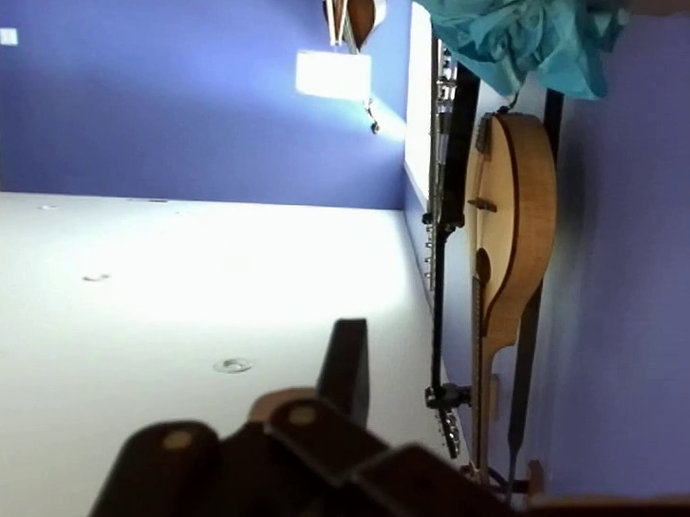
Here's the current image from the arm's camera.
Which is further into the scene, the point at [264, 320] or the umbrella @ [510, 7]?

The point at [264, 320].

Which is further into the scene, the point at [329, 230] or the point at [584, 123]?

The point at [329, 230].

Which is further into the scene, the point at [590, 24] or the point at [314, 38]?

The point at [314, 38].

Which is further into the scene, the point at [382, 252] or the point at [186, 275]?

The point at [382, 252].

Distance, the umbrella @ [510, 7] to the point at [382, 252]?

Roughly 3.46 metres.

how far away is the point at [264, 320] from the point at [314, 38]

Roughly 2.38 metres.

Can you estimate how far the point at [590, 24] is from the point at [329, 230]?

Roughly 3.92 metres.

